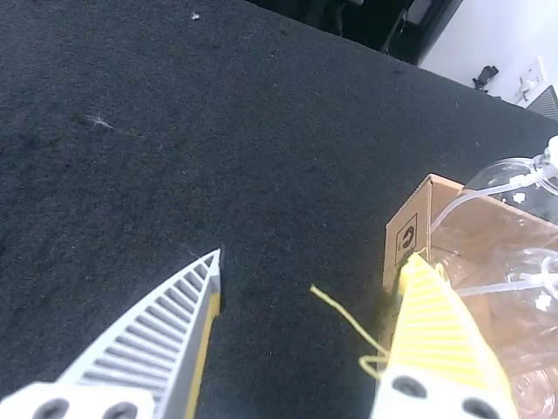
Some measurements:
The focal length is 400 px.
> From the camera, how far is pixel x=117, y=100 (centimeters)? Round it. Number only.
25
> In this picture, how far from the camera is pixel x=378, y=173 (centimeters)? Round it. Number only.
28
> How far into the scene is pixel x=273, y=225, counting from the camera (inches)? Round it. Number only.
9
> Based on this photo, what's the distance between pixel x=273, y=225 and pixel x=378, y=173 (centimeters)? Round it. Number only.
9
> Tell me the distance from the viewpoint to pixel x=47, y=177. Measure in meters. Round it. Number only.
0.21
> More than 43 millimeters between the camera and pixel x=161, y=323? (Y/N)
Y.
